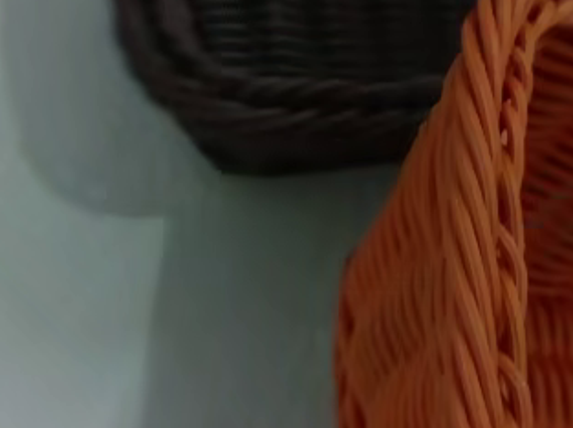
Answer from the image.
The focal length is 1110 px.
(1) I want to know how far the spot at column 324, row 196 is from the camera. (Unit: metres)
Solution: 0.382 metres
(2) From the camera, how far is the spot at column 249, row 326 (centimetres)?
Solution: 35.7 centimetres
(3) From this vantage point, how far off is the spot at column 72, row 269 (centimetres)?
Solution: 35.4 centimetres
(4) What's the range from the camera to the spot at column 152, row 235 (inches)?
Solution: 14.4 inches
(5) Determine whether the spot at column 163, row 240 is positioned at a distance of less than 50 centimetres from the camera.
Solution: yes
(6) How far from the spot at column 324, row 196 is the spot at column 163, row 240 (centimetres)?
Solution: 5.8 centimetres
